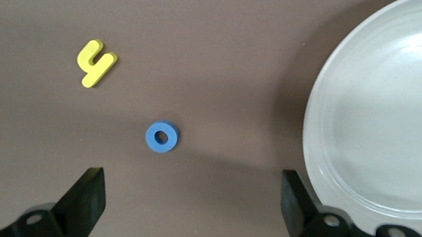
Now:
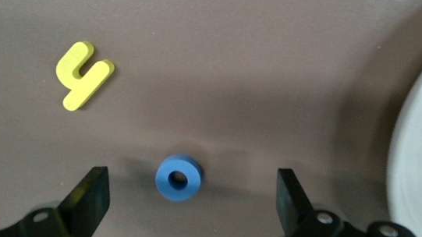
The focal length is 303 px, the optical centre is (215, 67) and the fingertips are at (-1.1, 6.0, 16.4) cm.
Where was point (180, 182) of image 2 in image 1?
[162, 139]
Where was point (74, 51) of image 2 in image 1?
[89, 46]
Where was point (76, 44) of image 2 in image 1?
[91, 41]
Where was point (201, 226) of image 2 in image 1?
[178, 172]
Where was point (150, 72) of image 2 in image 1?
[142, 61]
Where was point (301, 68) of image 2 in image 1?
[247, 62]
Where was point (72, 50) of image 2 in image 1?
[88, 45]
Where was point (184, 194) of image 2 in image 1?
[165, 147]
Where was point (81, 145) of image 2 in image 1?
[94, 112]
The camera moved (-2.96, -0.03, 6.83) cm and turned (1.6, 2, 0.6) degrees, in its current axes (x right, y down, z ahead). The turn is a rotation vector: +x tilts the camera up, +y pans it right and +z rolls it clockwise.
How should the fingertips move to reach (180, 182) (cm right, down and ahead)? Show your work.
In image 1: (162, 139)
Lens distortion: small
Without the rotation = (162, 139) rotated by (-1.6, -2, -0.6) degrees = (151, 149)
Shift in y = 149 - 182 = -33 px
Pixels from centre = 149 - 67 = 82 px
Depth = (focal length * move down - pixels from centre * move ahead) / shift = (303 * (-0.03) - 82 * 6.83) / (-33) = (-9.09 - 560.06) / (-33) = -569.15 / (-33) = 17.2 cm
Right of the camera = (x - centre x) * depth / focal length = (180 - 215) * 17.2 / 303 = -2.0 cm
Down from the camera = (y - centre y) * depth / focal length = (182 - 67) * 17.2 / 303 = 6.5 cm
From the fingertips = (right, down, depth) - fingertips = (-2.0, 6.5, 17.2) - (-1.1, 6.0, 16.4) = (-0.9, 0.5, 0.8) cm
Between the fingers? maybe
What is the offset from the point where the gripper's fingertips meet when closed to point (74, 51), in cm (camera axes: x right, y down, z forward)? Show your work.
In image 1: (89, 46)
Lens distortion: small
Without the rotation = (89, 46) rotated by (-1.6, -2, -0.6) degrees = (76, 56)
Shift in y = 56 - 51 = 5 px, too small to triangulate
Depth ≈ 15.7 cm
Right of the camera = (x - centre x) * depth / focal length = (74 - 215) * 15.7 / 303 = -7.3 cm
Down from the camera = (y - centre y) * depth / focal length = (51 - 67) * 15.7 / 303 = -0.8 cm
From the fingertips = (right, down, depth) - fingertips = (-7.3, -0.8, 15.7) - (-1.1, 6.0, 16.4) = (-6.2, -6.8, -0.7) cm
Between the fingers? no
